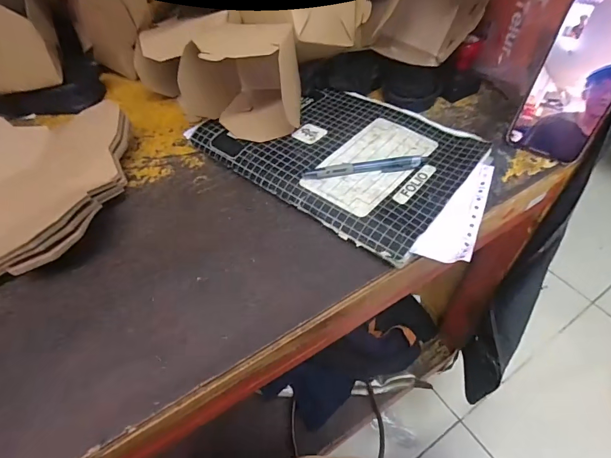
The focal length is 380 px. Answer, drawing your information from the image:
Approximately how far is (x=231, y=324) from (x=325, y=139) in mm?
243

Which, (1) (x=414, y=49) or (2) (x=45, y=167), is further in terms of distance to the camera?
(1) (x=414, y=49)

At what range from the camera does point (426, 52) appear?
0.540 meters

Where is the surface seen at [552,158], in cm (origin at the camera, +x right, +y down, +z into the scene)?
(28.2, -8.1, 43.6)

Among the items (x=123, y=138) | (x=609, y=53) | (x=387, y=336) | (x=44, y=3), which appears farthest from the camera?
(x=387, y=336)

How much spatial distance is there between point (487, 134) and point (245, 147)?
29.7 centimetres

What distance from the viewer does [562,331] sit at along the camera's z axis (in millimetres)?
1140

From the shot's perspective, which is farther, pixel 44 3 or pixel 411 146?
pixel 44 3

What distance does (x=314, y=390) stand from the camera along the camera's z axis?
81.5 cm

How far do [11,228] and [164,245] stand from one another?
0.166 m

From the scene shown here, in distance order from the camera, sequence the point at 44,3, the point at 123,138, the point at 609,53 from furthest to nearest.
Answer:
1. the point at 44,3
2. the point at 123,138
3. the point at 609,53

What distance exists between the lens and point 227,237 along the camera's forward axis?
1.299 feet

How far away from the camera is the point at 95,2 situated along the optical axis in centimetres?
49.6

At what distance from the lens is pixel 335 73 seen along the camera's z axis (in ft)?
1.727

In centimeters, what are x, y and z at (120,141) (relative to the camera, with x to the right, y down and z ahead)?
(-21.5, -10.2, 44.2)

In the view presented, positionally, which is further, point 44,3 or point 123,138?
point 44,3

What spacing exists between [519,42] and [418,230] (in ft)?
0.983

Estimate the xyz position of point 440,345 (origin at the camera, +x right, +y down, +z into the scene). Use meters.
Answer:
(0.324, 0.281, 0.915)

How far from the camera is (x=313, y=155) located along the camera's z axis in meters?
0.439

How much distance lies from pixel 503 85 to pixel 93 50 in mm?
599

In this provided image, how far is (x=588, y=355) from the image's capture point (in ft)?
3.619

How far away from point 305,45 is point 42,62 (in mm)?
338

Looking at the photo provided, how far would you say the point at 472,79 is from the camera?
1.689 feet
